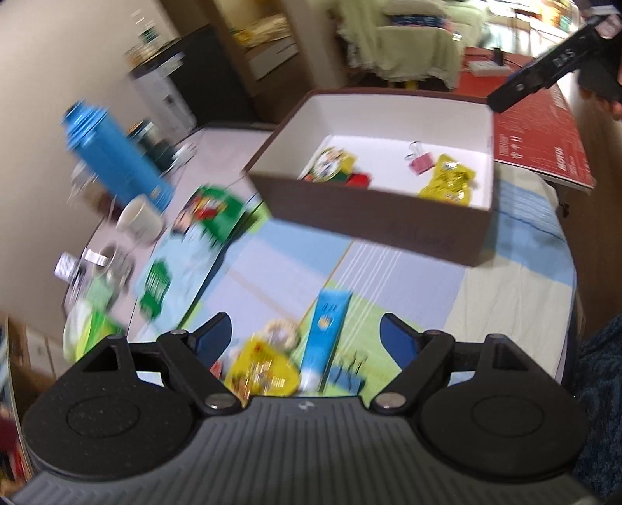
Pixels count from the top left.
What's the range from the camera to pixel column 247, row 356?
Maybe 33.2 cm.
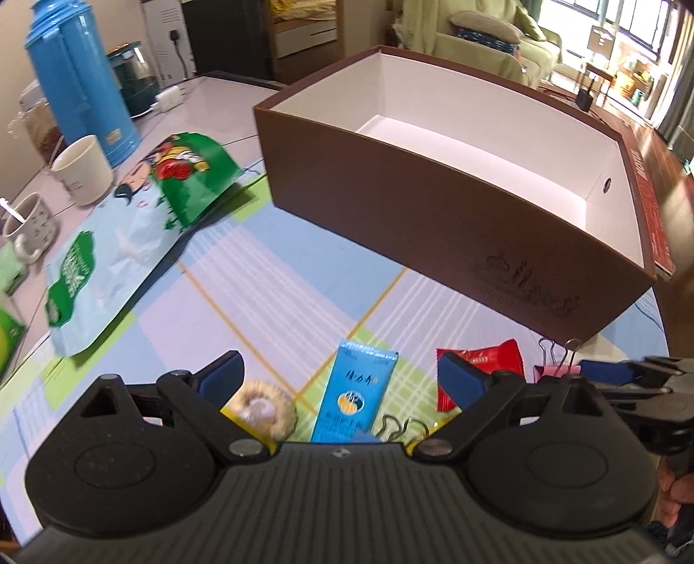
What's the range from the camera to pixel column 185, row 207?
Maybe 29.6 cm.
